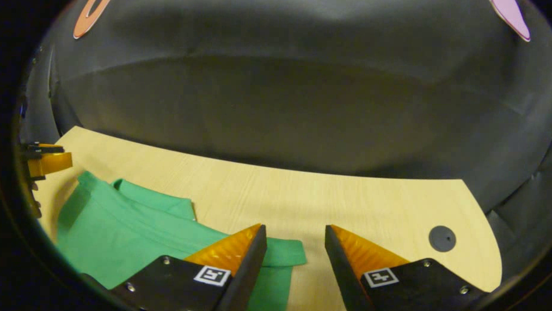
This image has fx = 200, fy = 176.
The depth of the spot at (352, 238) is 116 mm.
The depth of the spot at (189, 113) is 281 mm.
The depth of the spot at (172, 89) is 255 mm.
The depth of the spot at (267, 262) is 172 mm.
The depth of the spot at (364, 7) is 132 mm.
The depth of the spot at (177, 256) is 165 mm.
